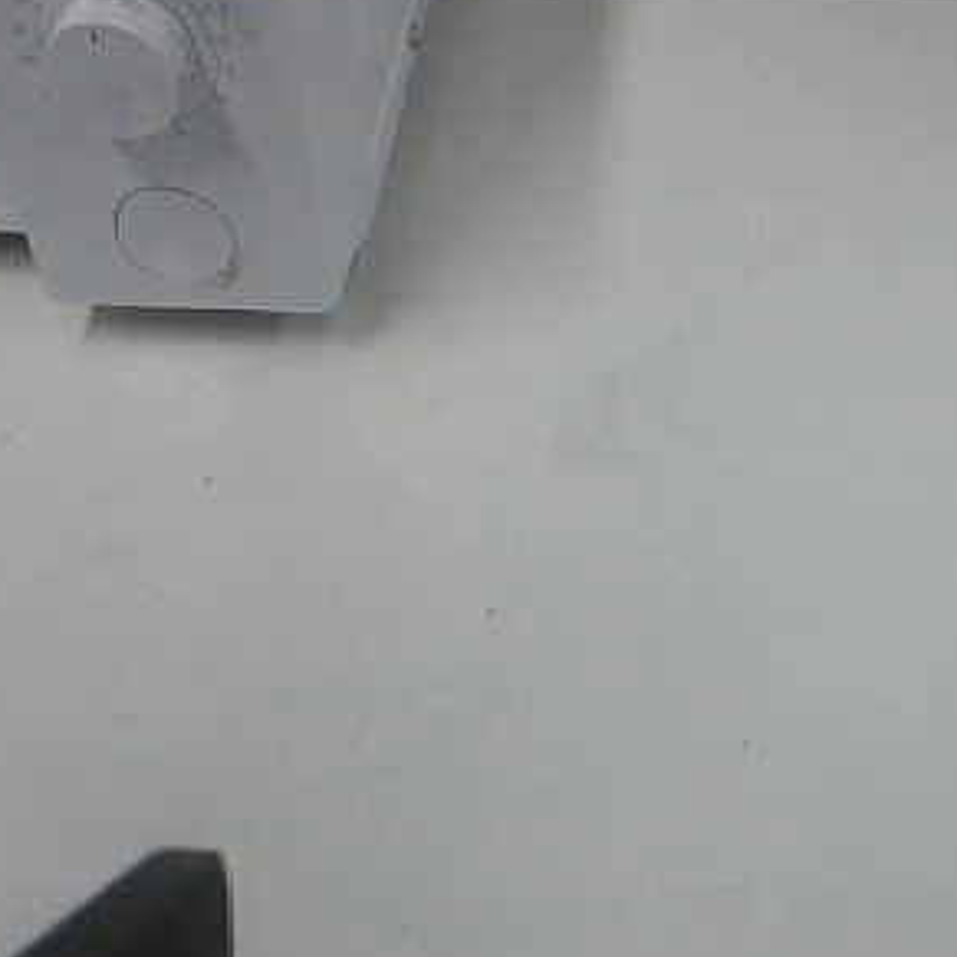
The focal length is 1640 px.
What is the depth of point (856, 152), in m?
0.619
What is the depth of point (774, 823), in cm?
41.4
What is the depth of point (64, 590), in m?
0.463
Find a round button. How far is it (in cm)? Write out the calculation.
Pixel: (123, 80)
Opposite edges: (69, 118), (173, 13)
Span in pixels = sqrt((173 - 69)^2 + (118 - 13)^2) = 148 px
True span ≈ 4.2 cm
Depth = focal length * true span / span in pixels = 1640 * 4.2 / 148 = 46.5 cm
